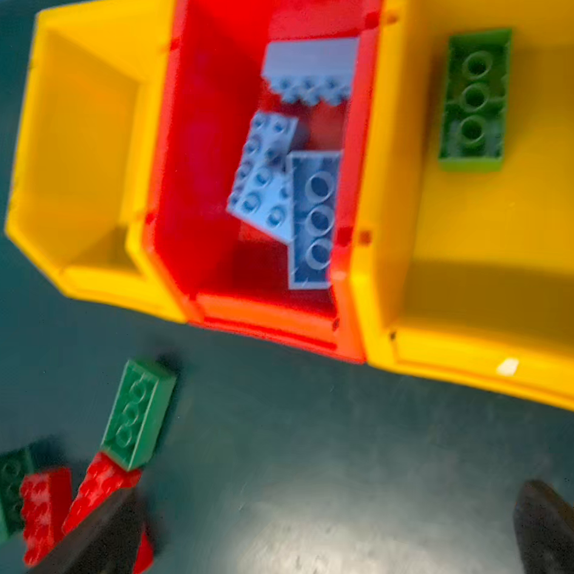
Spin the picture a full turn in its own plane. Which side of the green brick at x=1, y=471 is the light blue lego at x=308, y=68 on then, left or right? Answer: right
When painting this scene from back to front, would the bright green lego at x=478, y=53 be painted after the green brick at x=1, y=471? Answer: yes
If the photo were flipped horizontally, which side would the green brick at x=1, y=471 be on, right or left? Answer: right
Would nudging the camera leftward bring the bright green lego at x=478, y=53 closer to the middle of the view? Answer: no
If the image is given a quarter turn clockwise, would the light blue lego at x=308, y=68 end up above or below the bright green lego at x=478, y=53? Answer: above
